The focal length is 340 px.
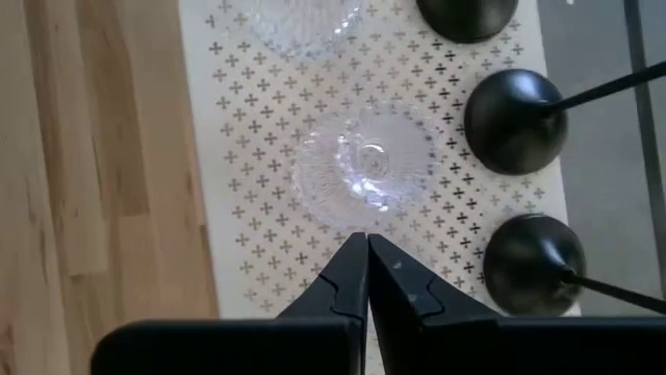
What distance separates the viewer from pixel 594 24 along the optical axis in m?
1.352

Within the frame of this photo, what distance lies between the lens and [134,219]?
0.329m

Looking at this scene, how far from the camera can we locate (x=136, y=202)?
0.330 m

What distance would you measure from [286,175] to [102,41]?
0.278m

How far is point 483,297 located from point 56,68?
42.2cm

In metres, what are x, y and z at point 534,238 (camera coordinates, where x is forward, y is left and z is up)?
(0.203, -0.118, -0.030)

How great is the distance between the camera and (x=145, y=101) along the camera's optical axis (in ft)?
1.092

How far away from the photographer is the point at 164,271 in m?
0.332

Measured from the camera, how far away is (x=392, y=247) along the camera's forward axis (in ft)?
0.300

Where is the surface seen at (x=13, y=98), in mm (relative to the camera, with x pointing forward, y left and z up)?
(315, 308, 85)

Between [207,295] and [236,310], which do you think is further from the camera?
[207,295]

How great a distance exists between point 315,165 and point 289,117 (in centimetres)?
3.2

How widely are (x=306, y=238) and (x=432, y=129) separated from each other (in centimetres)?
10.1

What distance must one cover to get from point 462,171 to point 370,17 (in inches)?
4.32

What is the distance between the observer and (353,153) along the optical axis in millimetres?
201

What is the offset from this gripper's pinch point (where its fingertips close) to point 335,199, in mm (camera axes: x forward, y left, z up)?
(90, 12, 12)

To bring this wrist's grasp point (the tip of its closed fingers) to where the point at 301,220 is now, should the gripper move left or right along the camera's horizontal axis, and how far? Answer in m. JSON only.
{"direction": "left", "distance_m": 0.032}

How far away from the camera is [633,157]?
4.484ft

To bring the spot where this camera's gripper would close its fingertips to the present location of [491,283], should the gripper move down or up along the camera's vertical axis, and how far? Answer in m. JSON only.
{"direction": "down", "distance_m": 0.040}

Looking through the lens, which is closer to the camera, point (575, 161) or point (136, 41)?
point (136, 41)

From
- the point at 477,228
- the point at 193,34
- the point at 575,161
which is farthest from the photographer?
the point at 575,161

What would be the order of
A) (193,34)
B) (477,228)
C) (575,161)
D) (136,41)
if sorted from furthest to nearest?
(575,161) > (136,41) > (477,228) > (193,34)

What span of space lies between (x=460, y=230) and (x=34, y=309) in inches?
15.30

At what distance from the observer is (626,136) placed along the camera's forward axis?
1.362m

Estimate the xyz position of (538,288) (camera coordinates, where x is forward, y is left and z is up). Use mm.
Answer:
(195, -117, -58)

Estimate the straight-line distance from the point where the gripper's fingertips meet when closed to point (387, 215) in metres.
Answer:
0.096

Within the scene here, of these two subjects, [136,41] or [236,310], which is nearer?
[236,310]
